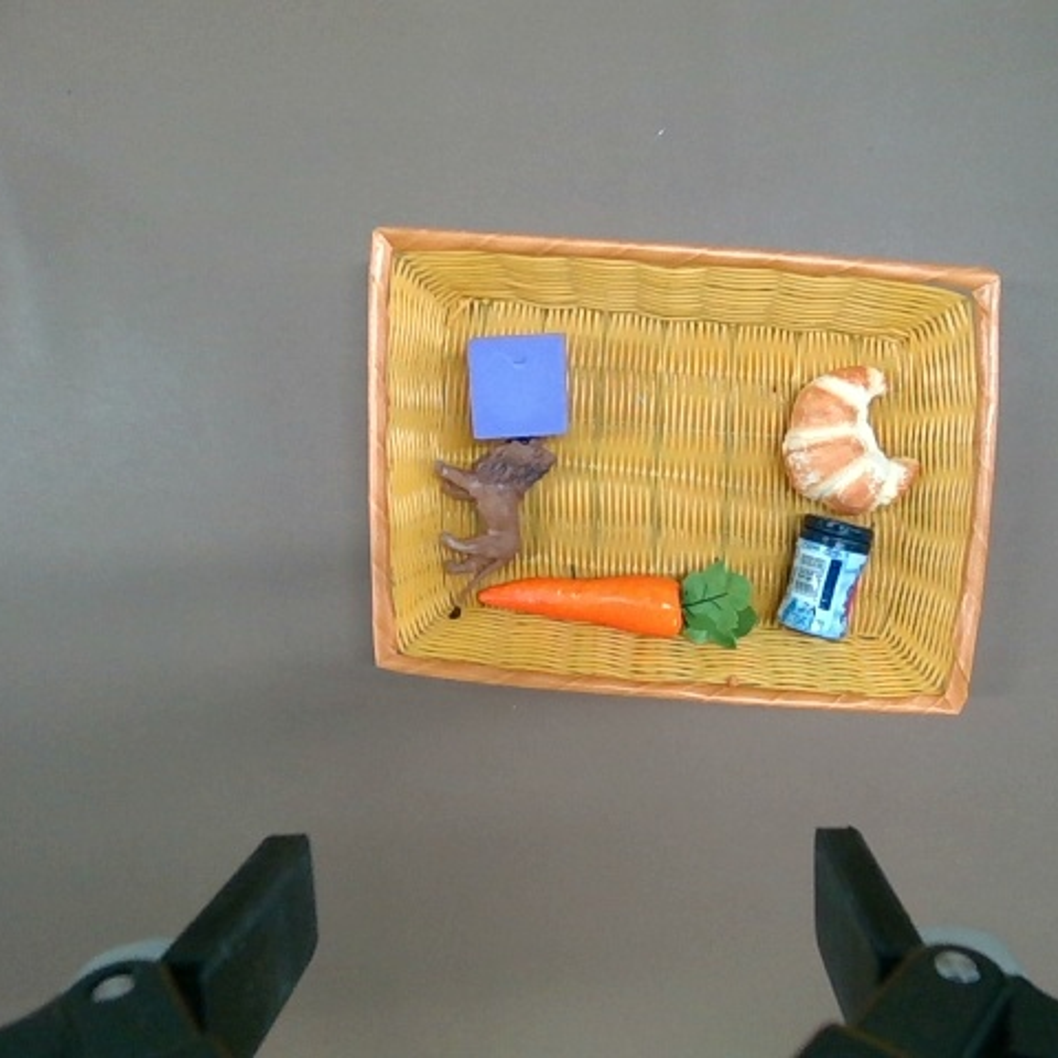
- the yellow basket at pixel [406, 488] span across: 27.7 centimeters
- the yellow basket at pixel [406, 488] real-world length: 39.2 centimeters
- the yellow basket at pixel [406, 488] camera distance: 55.5 centimeters
